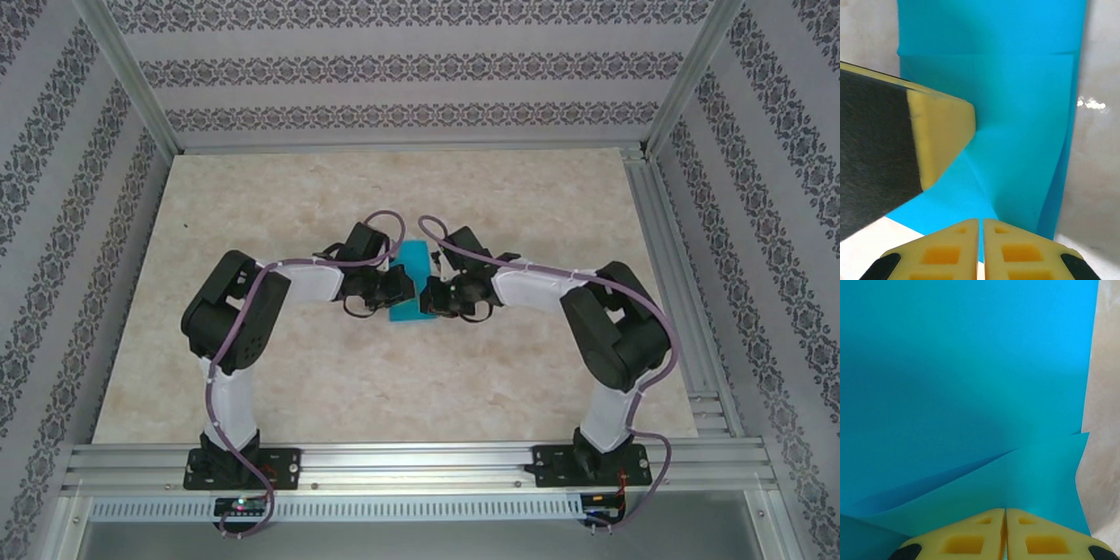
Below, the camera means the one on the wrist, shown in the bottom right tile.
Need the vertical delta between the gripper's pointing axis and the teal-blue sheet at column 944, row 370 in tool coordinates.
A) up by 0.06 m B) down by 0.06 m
A) up by 0.06 m
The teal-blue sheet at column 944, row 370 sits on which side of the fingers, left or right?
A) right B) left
B) left
